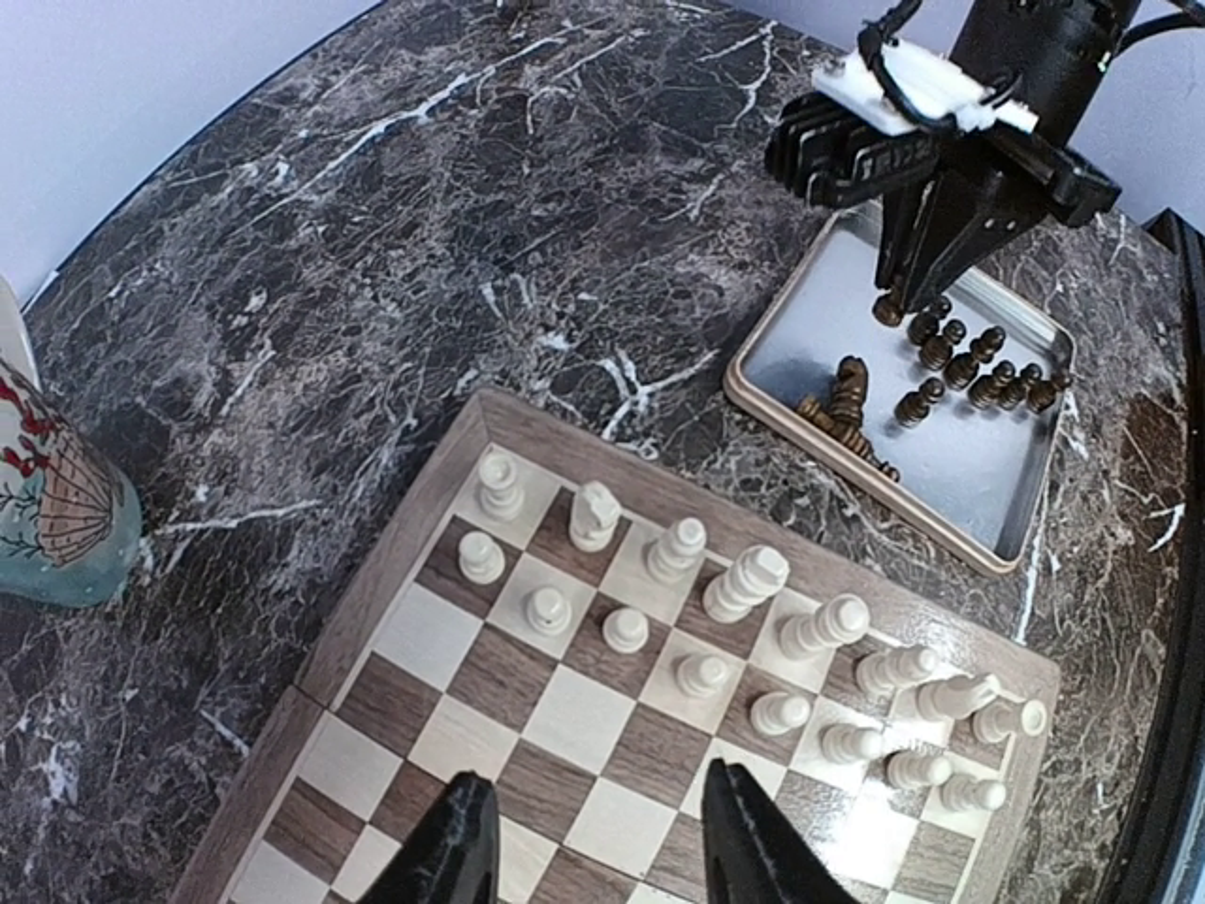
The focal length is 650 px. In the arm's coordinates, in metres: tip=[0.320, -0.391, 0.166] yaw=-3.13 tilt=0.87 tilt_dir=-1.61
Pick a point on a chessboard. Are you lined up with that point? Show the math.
Chessboard: at (428, 678)
Where the gripper would land if lowered straight down: (578, 769)
Error right in the image ~ -0.053 m
Error up in the image ~ 0.031 m
Image right, in the arm's axes = (cos(yaw), sin(yaw)) = (cos(-3.13), sin(-3.13)) = (-1.000, -0.012)
Image up, in the arm's axes = (-sin(yaw), cos(yaw)) = (0.012, -1.000)
Move = error right * image right + error up * image up = -0.053 * (-1.000, -0.012) + 0.031 * (0.012, -1.000) = (0.053, -0.030) m
Target = tip + move = (0.320, -0.391) + (0.053, -0.030) = (0.373, -0.421) m
Length of the move = sqrt(0.053**2 + (-0.030)**2) = 0.061 m
Lined up (within 0.02 m)? 0.061 >= 0.02, so no
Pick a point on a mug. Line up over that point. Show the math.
Mug: at (68, 507)
Where the gripper would land if lowered straight down: (578, 769)
Error right in the image ~ -0.201 m
Error up in the image ~ 0.077 m
Image right, in the arm's axes = (cos(yaw), sin(yaw)) = (cos(-3.13), sin(-3.13)) = (-1.000, -0.012)
Image up, in the arm's axes = (-sin(yaw), cos(yaw)) = (0.012, -1.000)
Move = error right * image right + error up * image up = -0.201 * (-1.000, -0.012) + 0.077 * (0.012, -1.000) = (0.202, -0.075) m
Target = tip + move = (0.320, -0.391) + (0.202, -0.075) = (0.522, -0.466) m
Length of the move = sqrt(0.202**2 + (-0.075)**2) = 0.215 m
Already lined up (within 0.02 m)? 0.215 >= 0.02, so no
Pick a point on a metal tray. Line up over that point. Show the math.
Metal tray: at (972, 466)
Where the gripper would land if lowered straight down: (578, 769)
Error right in the image ~ 0.199 m
Error up in the image ~ 0.125 m
Image right, in the arm's axes = (cos(yaw), sin(yaw)) = (cos(-3.13), sin(-3.13)) = (-1.000, -0.012)
Image up, in the arm's axes = (-sin(yaw), cos(yaw)) = (0.012, -1.000)
Move = error right * image right + error up * image up = 0.199 * (-1.000, -0.012) + 0.125 * (0.012, -1.000) = (-0.198, -0.127) m
Target = tip + move = (0.320, -0.391) + (-0.198, -0.127) = (0.122, -0.518) m
Length of the move = sqrt((-0.198)**2 + (-0.127)**2) = 0.235 m
Already lined up (within 0.02 m)? 0.235 >= 0.02, so no
